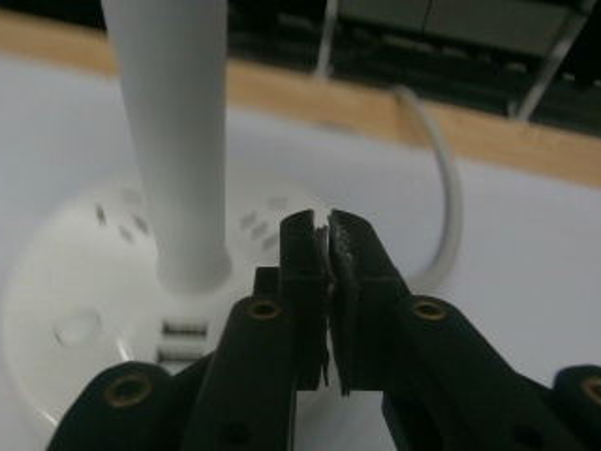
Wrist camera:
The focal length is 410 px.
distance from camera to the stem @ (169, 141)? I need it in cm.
8.9 centimetres
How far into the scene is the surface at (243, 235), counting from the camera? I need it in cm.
14.6 centimetres
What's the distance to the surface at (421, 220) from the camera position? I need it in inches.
8.2 inches
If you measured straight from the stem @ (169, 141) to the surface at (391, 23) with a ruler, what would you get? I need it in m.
1.712 metres
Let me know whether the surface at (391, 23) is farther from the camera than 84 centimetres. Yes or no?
yes
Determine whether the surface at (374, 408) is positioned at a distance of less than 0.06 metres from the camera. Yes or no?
no
